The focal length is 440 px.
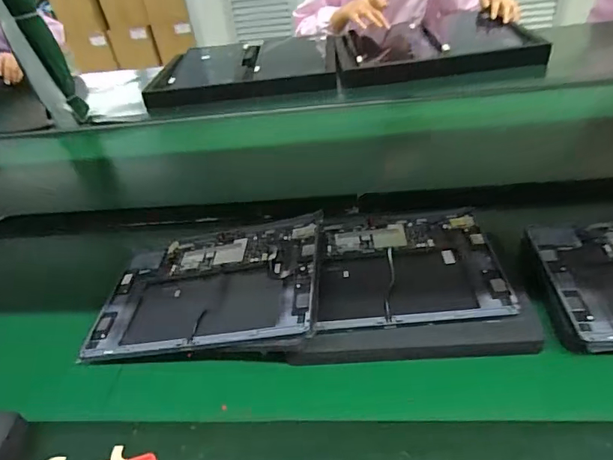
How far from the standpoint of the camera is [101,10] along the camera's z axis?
2.323 metres

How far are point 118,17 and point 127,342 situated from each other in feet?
7.935

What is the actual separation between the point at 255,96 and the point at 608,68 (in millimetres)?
934

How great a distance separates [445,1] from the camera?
4.061 ft

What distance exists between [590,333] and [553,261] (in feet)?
0.291

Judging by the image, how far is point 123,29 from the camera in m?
2.387

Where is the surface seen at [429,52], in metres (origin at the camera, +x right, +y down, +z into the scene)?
(0.282, -0.409, 1.020)

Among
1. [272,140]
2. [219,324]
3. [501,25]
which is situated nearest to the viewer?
[219,324]

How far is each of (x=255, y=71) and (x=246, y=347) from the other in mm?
747

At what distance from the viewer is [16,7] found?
0.767m

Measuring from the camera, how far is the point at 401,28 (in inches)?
49.59

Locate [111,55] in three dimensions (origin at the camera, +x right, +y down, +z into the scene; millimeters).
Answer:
(-1085, -968, 2464)

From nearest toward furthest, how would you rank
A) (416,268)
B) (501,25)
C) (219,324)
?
(219,324)
(416,268)
(501,25)

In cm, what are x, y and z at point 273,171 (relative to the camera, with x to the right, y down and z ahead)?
(-9.6, -16.9, 127.4)

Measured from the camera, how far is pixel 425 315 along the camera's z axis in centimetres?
44.4

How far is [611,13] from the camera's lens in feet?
3.718

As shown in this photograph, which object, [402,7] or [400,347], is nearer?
[400,347]

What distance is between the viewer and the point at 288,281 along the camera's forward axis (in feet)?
1.522

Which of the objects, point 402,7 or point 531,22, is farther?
point 531,22

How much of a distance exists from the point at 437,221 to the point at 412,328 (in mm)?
165

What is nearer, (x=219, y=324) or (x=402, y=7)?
(x=219, y=324)

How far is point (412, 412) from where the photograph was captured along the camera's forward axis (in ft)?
1.691

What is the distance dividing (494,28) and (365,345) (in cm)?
92.0
